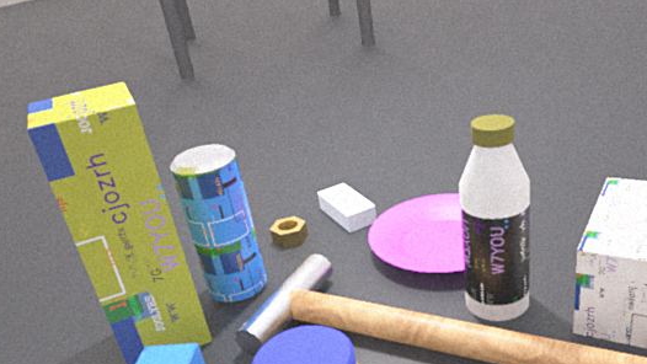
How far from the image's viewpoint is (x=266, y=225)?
68.1 cm

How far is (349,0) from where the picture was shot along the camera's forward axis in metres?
1.845

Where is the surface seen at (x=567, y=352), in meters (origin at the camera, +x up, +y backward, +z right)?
(-0.114, -0.396, 0.164)

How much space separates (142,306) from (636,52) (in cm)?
92.4

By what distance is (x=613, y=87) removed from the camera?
0.897 metres

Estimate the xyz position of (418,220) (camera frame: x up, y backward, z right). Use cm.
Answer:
(-4.0, -62.4, 9.7)

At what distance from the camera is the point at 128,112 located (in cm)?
42.8

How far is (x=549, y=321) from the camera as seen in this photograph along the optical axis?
0.463 meters

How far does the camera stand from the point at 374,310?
473 millimetres

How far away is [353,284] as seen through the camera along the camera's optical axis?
55.3cm

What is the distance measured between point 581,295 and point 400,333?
5.32 inches

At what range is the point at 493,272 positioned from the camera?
0.455 m

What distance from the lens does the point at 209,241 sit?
527 mm

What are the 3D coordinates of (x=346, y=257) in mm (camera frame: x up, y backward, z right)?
(-74, -596, 22)
